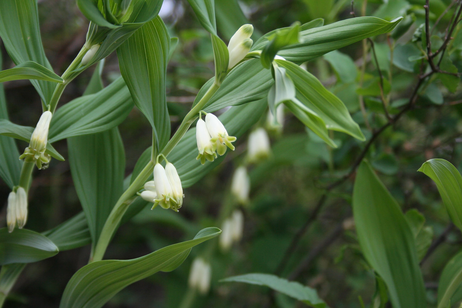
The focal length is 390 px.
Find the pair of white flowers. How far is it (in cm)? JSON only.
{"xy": [38, 143], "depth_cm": 14.3}
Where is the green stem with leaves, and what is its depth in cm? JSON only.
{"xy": [144, 177], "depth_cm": 16.3}
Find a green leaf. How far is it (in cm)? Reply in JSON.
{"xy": [149, 74], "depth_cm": 15.5}
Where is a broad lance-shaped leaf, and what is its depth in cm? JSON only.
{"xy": [332, 37], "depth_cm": 14.5}
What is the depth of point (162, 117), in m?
0.158
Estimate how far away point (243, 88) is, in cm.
16.0
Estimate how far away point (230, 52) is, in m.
0.149
